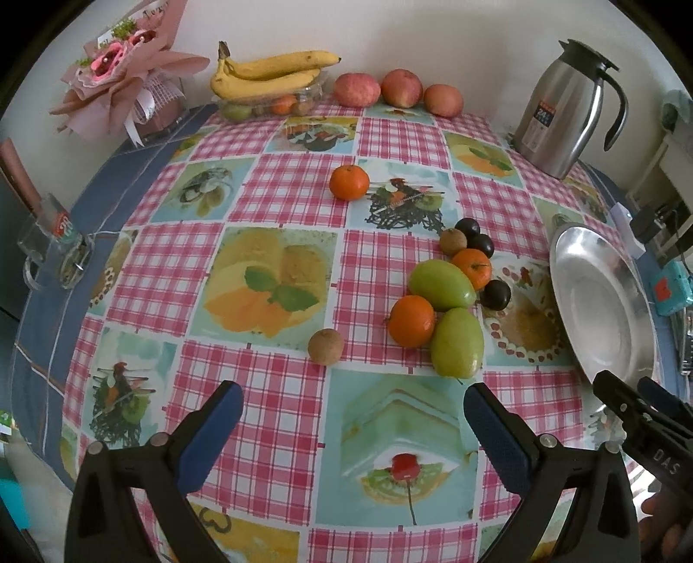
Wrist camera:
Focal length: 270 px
> If an object at the centre and the green mango at (458, 337) were listed from left to right, would the green mango at (458, 337) be listed before or after the centre object?
After.
> If I flick the green mango at (458, 337) sideways toward whichever left-or-right border of the image is farthest, does it go left or right?
Left.
